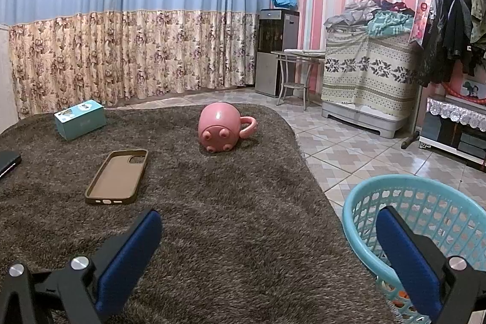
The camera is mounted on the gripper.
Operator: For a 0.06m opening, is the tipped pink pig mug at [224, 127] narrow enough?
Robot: no
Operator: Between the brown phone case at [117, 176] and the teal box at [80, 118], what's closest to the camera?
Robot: the brown phone case
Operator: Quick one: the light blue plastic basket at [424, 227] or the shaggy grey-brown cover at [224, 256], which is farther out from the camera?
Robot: the light blue plastic basket
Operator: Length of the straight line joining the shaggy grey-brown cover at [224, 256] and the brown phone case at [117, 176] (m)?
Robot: 0.223m
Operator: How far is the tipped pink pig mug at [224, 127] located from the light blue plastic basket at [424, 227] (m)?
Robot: 0.395m
